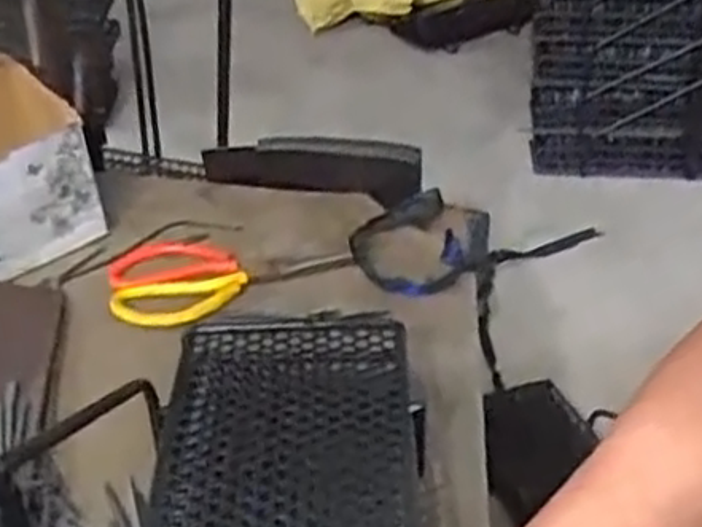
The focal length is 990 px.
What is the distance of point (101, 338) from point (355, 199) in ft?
0.861

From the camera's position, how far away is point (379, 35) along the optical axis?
7.770ft

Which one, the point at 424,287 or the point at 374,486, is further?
the point at 424,287

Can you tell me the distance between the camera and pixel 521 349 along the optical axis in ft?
4.682

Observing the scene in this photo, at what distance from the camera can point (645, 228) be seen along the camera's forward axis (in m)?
1.681

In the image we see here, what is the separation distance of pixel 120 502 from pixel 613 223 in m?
1.270

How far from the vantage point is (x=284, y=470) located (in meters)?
0.546

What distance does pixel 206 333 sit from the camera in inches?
25.74

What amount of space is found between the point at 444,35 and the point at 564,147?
0.650 meters

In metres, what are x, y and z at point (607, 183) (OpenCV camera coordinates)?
(0.472, -0.147, 1.821)

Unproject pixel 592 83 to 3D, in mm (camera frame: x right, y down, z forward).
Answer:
(425, -316, 1733)

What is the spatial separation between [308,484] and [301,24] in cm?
188.9

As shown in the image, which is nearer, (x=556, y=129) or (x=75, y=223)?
(x=75, y=223)

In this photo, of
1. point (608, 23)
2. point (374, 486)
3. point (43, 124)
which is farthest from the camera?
point (608, 23)

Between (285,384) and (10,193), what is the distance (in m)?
0.301

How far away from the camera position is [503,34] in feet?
7.672

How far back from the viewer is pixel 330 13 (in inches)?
89.68

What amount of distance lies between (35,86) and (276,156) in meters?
0.237

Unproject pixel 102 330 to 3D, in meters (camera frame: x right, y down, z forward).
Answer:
(-0.186, 0.050, 0.747)

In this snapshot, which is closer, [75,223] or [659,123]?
[75,223]

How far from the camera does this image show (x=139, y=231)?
83.9cm

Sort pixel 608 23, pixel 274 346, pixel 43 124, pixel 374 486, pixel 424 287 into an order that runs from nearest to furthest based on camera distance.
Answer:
pixel 374 486 < pixel 274 346 < pixel 424 287 < pixel 43 124 < pixel 608 23

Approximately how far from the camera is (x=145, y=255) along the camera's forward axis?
0.816m
